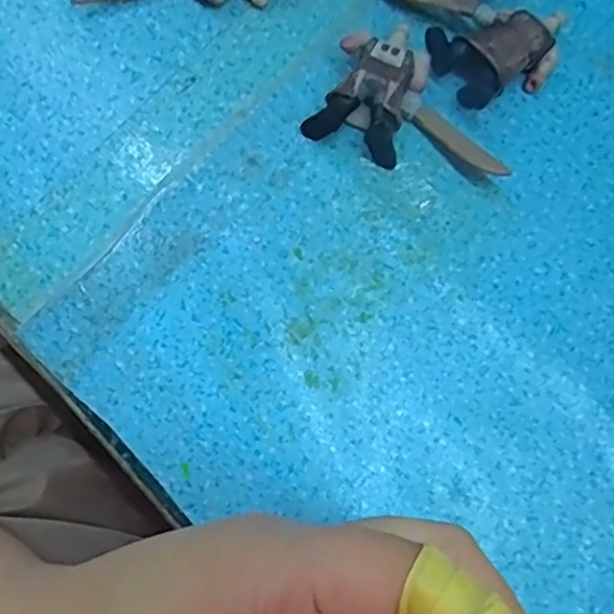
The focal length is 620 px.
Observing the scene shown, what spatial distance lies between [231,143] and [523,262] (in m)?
0.126

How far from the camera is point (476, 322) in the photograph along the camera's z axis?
0.236 metres

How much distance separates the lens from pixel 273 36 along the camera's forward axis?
26.4 cm

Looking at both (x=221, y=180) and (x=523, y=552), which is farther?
(x=221, y=180)

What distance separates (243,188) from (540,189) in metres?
0.120

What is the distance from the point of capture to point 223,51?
262 mm

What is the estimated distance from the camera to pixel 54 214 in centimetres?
24.4

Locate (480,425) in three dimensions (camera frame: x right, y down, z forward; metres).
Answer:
(0.064, 0.043, 0.226)

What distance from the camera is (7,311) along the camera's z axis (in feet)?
0.769

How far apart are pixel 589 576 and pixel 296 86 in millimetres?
217

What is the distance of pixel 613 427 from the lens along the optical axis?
0.226 m

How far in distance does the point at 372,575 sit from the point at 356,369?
113 millimetres

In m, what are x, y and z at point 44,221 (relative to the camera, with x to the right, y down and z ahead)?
(-0.103, -0.034, 0.243)

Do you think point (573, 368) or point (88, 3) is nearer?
point (573, 368)

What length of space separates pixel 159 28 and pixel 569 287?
0.201 metres

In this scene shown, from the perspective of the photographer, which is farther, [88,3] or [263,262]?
[88,3]

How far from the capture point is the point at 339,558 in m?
0.124

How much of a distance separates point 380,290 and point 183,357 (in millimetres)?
79

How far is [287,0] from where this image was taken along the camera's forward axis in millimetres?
269

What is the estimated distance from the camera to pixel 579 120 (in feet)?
0.845

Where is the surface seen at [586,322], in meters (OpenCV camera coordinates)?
(0.107, 0.006, 0.236)
